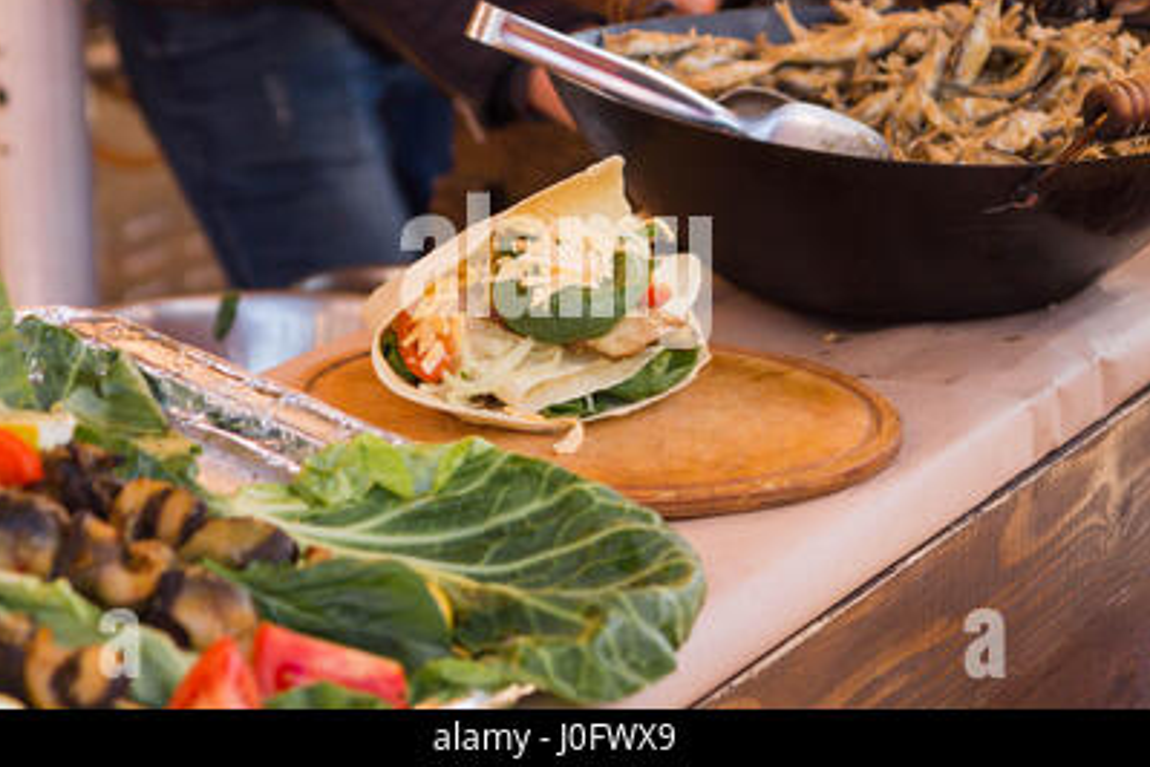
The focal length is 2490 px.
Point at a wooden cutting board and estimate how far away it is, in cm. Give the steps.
Position in the image: (672, 436)
Endpoints: (269, 373), (897, 448)
Apparent span = sqrt((897 - 269)**2 + (448 - 373)**2) = 632 px
Physical span ~ 30.5 cm
Depth = focal length * physical span / apparent span = 2490 * 30.5 / 632 = 120.2 cm
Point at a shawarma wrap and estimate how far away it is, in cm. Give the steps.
Position in the image: (543, 312)
Endpoints: (373, 347), (698, 281)
Apparent span = sqrt((698 - 373)**2 + (347 - 281)**2) = 332 px
Physical span ~ 16.1 cm
Depth = focal length * physical span / apparent span = 2490 * 16.1 / 332 = 120.8 cm
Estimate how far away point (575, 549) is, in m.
1.015
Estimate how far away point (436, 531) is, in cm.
102.6
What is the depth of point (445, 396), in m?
1.202
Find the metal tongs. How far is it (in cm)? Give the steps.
Position in the image: (675, 93)
Endpoints: (468, 27), (889, 157)
Apparent span = sqrt((889 - 468)**2 + (157 - 27)**2) = 441 px
Physical span ~ 23.0 cm
Depth = focal length * physical span / apparent span = 2490 * 23.0 / 441 = 129.9 cm
